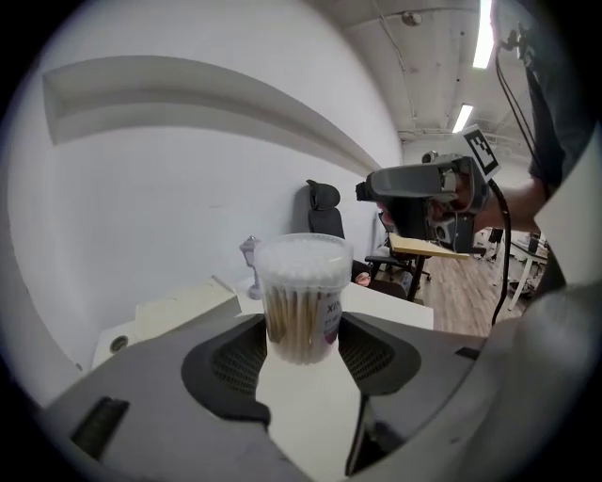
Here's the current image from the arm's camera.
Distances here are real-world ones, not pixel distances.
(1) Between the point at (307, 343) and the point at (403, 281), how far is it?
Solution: 85.0 inches.
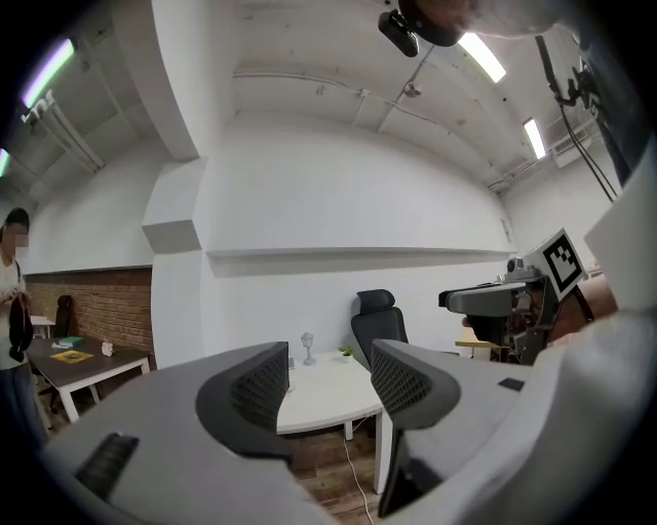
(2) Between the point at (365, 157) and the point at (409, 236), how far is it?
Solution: 36.9 inches.
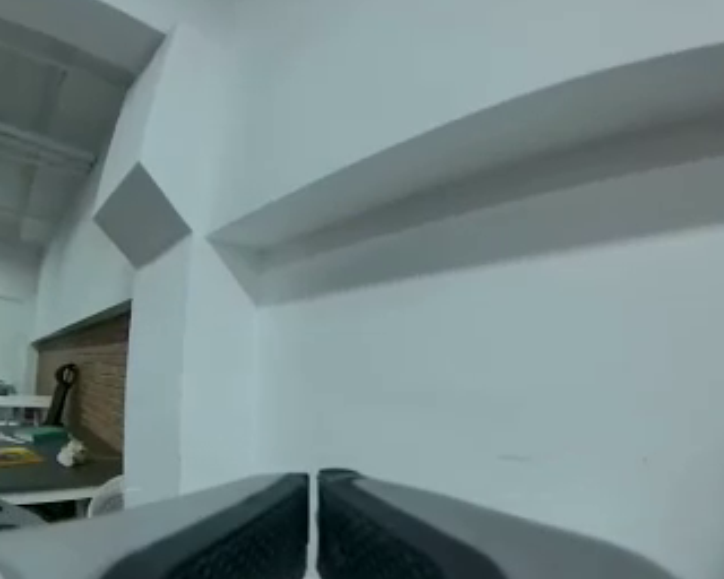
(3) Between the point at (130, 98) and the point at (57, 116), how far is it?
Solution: 87.0 inches.
